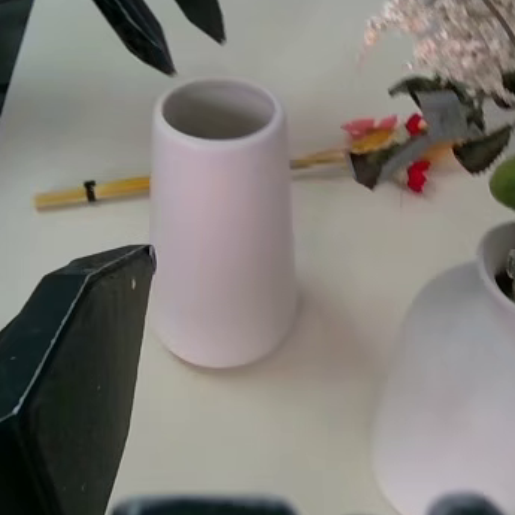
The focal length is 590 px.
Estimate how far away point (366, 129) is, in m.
0.447
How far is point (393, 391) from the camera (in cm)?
25.6
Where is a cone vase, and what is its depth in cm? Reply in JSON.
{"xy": [223, 230], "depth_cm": 25.2}
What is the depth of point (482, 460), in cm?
21.3
